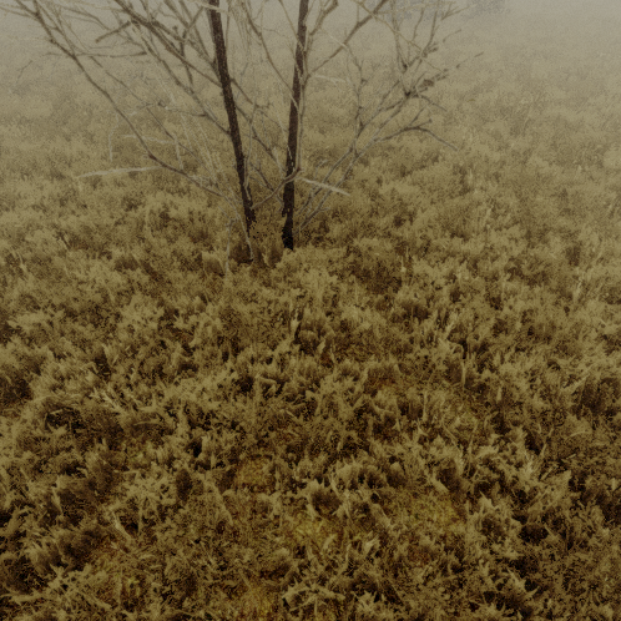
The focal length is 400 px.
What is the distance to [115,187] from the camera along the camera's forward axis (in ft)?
21.7

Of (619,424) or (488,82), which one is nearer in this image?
(619,424)

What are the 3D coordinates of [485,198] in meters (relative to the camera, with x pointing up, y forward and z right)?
(1.73, 5.98, 2.70)

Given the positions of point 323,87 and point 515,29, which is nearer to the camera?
point 323,87

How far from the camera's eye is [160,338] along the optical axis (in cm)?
412

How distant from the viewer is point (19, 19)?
20.2m

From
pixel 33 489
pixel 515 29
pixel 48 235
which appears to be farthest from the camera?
pixel 515 29

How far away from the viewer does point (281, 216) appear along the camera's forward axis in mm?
5788

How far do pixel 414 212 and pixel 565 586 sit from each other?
449cm

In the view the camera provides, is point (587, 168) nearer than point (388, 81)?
Yes

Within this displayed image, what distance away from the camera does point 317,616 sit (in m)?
2.71

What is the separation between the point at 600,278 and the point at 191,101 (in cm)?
859

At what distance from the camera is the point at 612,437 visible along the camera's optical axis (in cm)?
335

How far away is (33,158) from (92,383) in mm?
5572

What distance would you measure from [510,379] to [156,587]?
3.00 metres

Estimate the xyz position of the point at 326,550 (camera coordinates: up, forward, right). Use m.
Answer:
(-1.70, 2.97, 0.12)

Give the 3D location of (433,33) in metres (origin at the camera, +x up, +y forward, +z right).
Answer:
(2.69, 3.67, 1.19)

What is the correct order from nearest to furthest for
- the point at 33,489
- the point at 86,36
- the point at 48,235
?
the point at 33,489 → the point at 48,235 → the point at 86,36

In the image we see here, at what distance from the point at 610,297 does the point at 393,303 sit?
95.7 inches

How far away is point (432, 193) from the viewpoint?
6038 millimetres

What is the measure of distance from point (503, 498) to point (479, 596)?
26.8 inches

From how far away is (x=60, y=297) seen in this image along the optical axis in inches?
165

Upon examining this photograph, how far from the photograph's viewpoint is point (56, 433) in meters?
3.28
